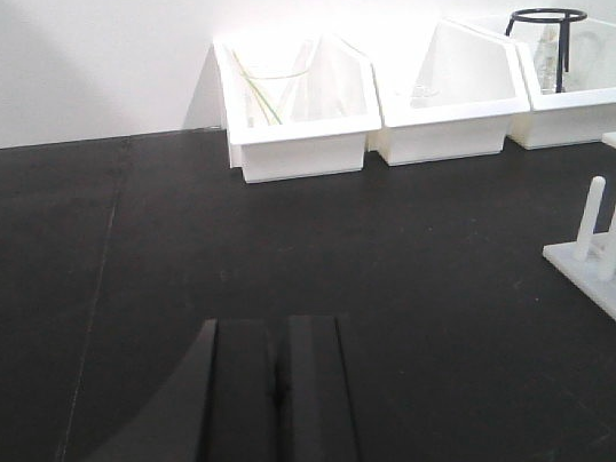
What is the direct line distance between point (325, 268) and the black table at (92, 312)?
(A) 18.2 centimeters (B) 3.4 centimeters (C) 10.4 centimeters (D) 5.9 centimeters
A
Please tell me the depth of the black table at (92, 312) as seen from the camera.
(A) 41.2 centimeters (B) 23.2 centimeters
A
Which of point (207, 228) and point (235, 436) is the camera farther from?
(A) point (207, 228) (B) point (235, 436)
A
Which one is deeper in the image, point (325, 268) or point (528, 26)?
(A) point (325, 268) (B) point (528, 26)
B
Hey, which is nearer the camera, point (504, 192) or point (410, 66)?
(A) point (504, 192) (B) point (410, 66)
A
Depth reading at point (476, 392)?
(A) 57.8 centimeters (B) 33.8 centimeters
B
